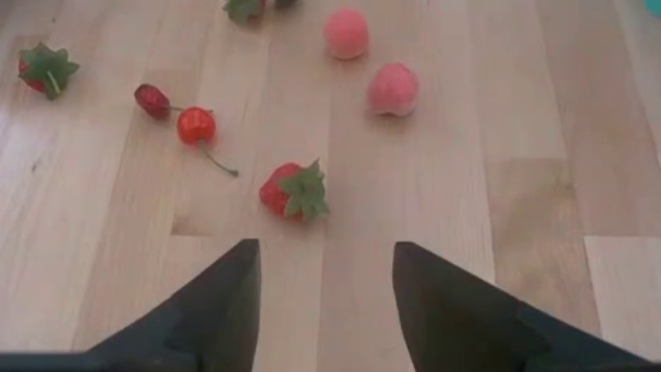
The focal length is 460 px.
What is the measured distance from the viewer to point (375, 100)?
0.295 m

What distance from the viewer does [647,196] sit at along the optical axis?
0.896ft

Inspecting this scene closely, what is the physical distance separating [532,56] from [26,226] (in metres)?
0.351

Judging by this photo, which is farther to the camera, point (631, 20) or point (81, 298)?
point (631, 20)

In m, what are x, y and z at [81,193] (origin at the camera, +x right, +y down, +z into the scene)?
(-0.164, 0.005, 0.288)

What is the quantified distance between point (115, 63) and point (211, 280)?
31.4 centimetres

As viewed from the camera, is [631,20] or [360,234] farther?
[631,20]

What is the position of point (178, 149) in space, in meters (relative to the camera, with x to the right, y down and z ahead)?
(-0.102, -0.024, 0.300)

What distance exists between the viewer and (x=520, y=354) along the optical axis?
6.3cm

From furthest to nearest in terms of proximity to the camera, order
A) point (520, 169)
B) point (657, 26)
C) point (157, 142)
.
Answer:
point (657, 26)
point (157, 142)
point (520, 169)

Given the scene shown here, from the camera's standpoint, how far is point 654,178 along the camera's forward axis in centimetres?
27.8

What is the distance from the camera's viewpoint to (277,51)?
1.099 ft

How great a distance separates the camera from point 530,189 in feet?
0.911

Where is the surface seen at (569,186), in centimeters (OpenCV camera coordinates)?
(13.5, 0.1, 27.8)

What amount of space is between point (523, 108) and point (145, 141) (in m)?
0.247

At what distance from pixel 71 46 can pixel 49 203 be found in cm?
14.1

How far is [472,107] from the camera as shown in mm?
305

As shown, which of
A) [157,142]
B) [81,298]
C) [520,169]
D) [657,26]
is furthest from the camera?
[657,26]

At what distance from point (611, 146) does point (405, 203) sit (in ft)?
0.412

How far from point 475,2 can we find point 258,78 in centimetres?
16.6

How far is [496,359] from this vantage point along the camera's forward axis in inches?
2.65

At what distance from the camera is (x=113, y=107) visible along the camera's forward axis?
319mm

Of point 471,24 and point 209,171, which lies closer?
point 209,171
